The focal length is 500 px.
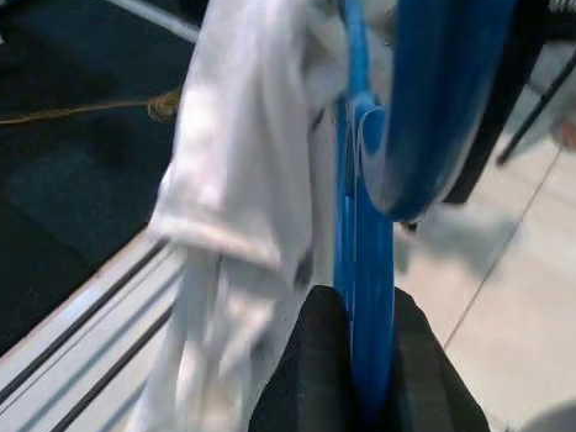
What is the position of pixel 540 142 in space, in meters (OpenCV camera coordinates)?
(0.586, -0.170, 1.153)

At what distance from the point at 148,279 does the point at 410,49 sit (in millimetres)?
952

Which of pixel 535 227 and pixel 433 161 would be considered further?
pixel 535 227

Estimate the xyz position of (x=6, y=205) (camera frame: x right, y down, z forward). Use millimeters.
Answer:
(-587, -21, 1082)

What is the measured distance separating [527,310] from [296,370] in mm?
941

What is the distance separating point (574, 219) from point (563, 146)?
217 millimetres

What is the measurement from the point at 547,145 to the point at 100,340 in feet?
3.393

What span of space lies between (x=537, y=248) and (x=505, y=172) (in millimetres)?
209

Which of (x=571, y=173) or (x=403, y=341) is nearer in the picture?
(x=403, y=341)

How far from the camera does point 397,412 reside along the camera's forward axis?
2.46 inches

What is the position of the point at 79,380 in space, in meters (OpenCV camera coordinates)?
(-0.345, 0.273, 0.838)

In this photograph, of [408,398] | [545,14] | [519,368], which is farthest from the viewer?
[519,368]

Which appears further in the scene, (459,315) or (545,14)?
(459,315)

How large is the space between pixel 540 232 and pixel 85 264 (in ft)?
2.939

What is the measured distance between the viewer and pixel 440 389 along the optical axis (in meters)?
0.065

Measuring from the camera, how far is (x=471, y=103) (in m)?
0.064

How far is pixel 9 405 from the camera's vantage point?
0.817m

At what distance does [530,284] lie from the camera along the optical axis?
3.023 feet

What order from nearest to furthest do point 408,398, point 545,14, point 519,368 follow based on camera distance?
point 408,398 → point 545,14 → point 519,368

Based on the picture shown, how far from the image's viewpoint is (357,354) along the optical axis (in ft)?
0.223

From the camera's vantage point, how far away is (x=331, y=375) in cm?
6.7

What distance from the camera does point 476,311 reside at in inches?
35.30

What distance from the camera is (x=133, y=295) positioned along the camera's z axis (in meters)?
0.939
